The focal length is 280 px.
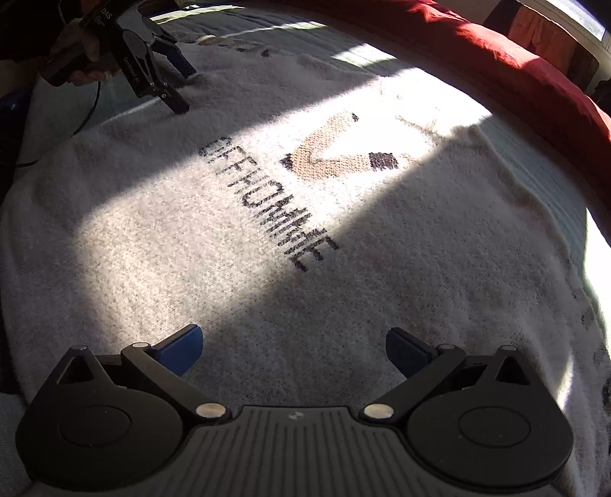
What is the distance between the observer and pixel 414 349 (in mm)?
101

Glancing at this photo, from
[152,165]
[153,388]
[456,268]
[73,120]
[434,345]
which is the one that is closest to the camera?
[153,388]

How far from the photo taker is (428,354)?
0.297ft

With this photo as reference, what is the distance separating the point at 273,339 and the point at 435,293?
110 millimetres

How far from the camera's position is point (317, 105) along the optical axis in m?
0.283

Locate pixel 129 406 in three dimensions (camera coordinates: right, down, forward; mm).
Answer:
(-39, 33, 52)

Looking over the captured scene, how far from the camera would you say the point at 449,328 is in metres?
0.163

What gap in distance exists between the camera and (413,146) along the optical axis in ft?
0.851

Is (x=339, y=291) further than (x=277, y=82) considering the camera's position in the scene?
No

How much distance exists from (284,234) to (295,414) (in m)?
0.146

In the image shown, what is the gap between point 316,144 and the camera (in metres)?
0.244

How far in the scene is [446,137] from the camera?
10.58 inches

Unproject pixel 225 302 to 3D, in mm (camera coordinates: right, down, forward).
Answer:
(-43, 24, 168)

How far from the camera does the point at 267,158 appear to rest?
230mm

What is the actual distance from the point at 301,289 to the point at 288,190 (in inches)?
3.22

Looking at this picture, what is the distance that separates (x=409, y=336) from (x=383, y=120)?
0.258 meters

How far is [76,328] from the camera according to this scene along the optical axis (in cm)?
15.0

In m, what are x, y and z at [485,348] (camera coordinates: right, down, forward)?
(0.124, 0.056, 0.150)

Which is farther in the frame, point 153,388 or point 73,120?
point 73,120

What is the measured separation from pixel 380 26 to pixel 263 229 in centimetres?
73.8

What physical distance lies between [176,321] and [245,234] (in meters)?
0.074

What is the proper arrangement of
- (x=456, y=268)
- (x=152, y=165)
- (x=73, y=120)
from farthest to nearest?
(x=73, y=120), (x=152, y=165), (x=456, y=268)
